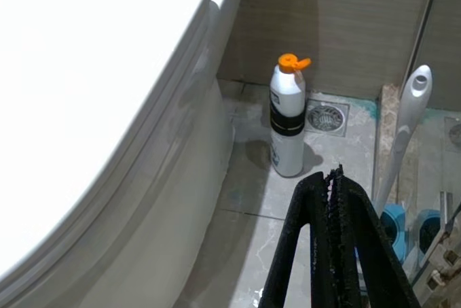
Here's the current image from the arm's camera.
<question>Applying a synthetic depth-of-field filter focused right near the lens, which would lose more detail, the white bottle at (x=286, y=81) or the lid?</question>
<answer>The white bottle</answer>
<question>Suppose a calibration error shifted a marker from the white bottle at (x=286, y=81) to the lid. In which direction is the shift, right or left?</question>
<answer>Left</answer>
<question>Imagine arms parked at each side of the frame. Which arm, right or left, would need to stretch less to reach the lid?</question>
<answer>Left</answer>
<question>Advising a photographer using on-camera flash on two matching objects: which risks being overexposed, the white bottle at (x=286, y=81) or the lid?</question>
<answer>The lid</answer>
